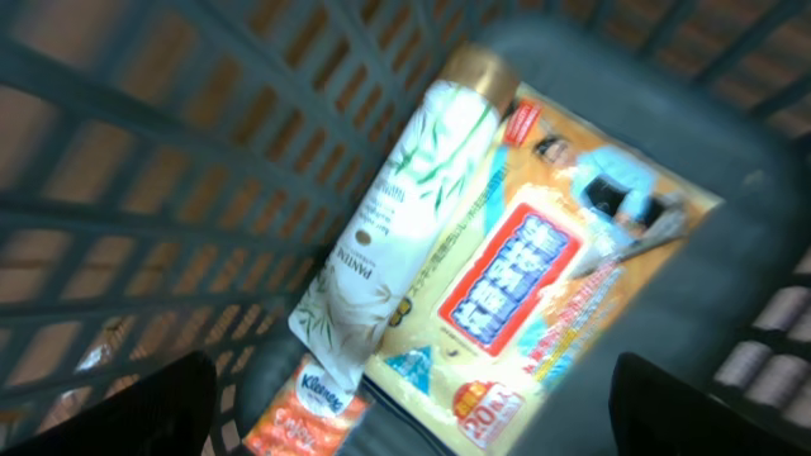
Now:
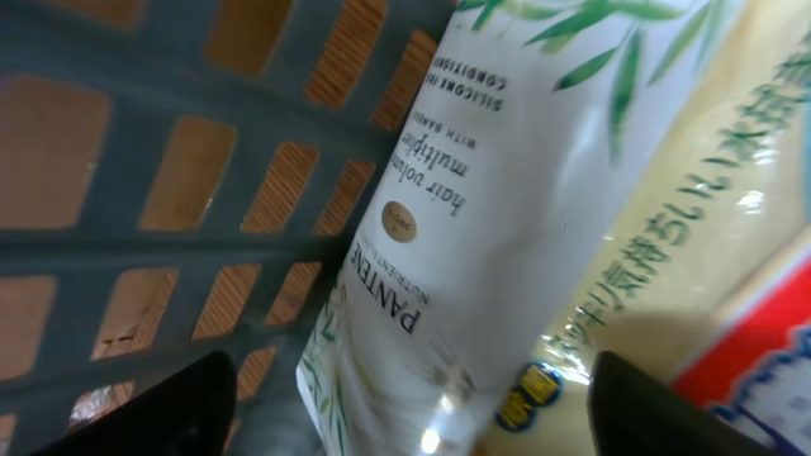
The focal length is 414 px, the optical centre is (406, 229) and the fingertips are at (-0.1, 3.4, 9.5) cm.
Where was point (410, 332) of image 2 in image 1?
[367, 279]
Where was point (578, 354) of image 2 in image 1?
[419, 291]
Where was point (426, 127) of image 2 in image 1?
[375, 204]
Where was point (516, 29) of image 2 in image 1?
[408, 177]
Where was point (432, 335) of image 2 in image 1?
[377, 278]
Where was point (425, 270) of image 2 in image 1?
[374, 255]
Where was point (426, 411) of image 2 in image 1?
[374, 307]
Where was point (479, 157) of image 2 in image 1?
[395, 216]
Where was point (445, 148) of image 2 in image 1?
[383, 212]
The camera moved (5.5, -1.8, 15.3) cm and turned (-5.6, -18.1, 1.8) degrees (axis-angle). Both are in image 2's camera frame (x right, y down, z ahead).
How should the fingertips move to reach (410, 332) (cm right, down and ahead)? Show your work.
Same point in image 1: (367, 279)
Lens distortion: small
Without the rotation = (367, 279) rotated by (5.6, 18.1, -1.8) degrees = (500, 238)
Parallax in y = 238 - 332 = -94 px
Pixels from centre = 238 - 229 = 9 px
Depth = (focal length * move down - pixels from centre * move ahead) / parallax = (414 * (-1.8) - 9 * 15.3) / (-94) = (-745.2 - 137.7) / (-94) = -882.9 / (-94) = 9.4 cm
Right of the camera = (x - centre x) * depth / focal length = (410 - 406) * 9.4 / 414 = 0.1 cm
Down from the camera = (y - centre y) * depth / focal length = (332 - 229) * 9.4 / 414 = 2.3 cm
Offset = (right, down, depth) - fingertips = (0.1, 2.3, 9.4) - (-0.1, 3.4, 9.5) = (0.2, -1.1, -0.1) cm
Between the fingers? yes
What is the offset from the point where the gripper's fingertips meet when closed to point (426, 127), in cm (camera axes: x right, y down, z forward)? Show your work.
Same point in image 1: (375, 204)
Lens distortion: small
Without the rotation = (375, 204) rotated by (5.6, 18.1, -1.8) degrees = (507, 160)
Parallax in x = 507 - 426 = 81 px
Pixels from centre = 507 - 406 = 101 px
Depth = (focal length * move right - pixels from centre * move ahead) / parallax = (414 * 5.5 - 101 * 15.3) / 81 = (2277 - 1545.3) / 81 = 731.7 / 81 = 9.0 cm
Right of the camera = (x - centre x) * depth / focal length = (426 - 406) * 9.0 / 414 = 0.4 cm
Down from the camera = (y - centre y) * depth / focal length = (127 - 229) * 9.0 / 414 = -2.2 cm
Offset = (right, down, depth) - fingertips = (0.4, -2.2, 9.0) - (-0.1, 3.4, 9.5) = (0.5, -5.6, -0.5) cm
Between the fingers? no
